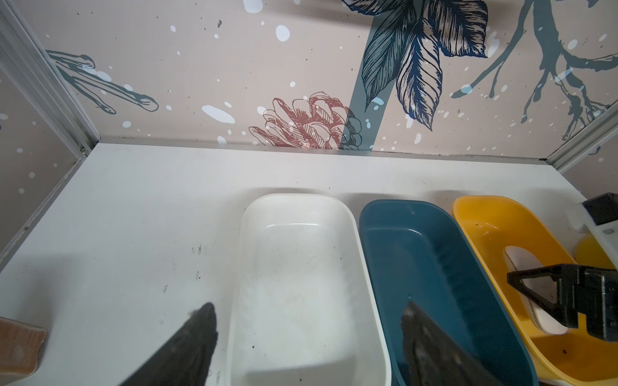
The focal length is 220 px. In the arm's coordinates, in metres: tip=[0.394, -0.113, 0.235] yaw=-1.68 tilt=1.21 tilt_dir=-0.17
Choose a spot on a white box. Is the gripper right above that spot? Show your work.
White box: pixel (294, 254)
Spot straight below the gripper: (279, 366)
Gap right in the image ≈ 0.012 m
Gap up in the image ≈ 0.131 m
Image right, in the arm's axes = (cos(yaw), sin(yaw)) = (cos(-1.68), sin(-1.68)) = (-0.109, -0.994)
Image up, in the arm's axes = (-sin(yaw), cos(yaw)) = (0.994, -0.109)
Move = gap right × image right + gap up × image up = 0.012 × (-0.109, -0.994) + 0.131 × (0.994, -0.109) = (0.129, -0.026) m
Goal = tip + move = (0.394, -0.113) + (0.129, -0.026) = (0.523, -0.139) m
Distance to move = √(0.129² + (-0.026)²) = 0.132 m
Lined up (within 0.02 m)? 0.132 ≥ 0.02, so no
